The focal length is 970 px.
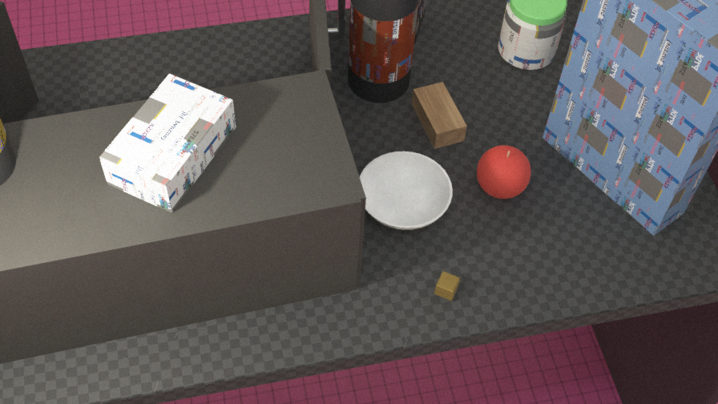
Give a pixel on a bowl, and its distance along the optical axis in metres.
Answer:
(405, 190), 1.253 metres

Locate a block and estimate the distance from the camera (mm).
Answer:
(447, 285), 1150 mm

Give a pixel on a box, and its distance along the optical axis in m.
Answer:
(169, 143), 0.996 m

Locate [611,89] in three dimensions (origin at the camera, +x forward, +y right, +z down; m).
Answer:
(1.151, 0.300, -0.134)

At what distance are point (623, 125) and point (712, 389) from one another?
523 mm

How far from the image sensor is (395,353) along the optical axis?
1133mm

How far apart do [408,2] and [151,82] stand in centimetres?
38.9

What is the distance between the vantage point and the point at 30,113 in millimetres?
1312

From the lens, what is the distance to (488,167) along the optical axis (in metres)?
1.216

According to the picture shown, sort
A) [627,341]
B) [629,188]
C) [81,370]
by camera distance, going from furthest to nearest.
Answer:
[627,341], [629,188], [81,370]

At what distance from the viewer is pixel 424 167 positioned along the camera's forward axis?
125.7 centimetres

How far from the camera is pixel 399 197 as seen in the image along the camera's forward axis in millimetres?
1246

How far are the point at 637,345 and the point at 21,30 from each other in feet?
5.215

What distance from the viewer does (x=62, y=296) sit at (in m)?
1.019

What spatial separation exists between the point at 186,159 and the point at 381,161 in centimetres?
33.6

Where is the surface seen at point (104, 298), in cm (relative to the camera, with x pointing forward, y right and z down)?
(104.4, -27.5, 10.4)

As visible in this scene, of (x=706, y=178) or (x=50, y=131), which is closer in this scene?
(x=50, y=131)

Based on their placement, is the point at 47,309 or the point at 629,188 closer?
the point at 47,309

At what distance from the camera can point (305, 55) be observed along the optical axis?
139.1 cm

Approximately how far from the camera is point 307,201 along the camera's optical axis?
1017mm
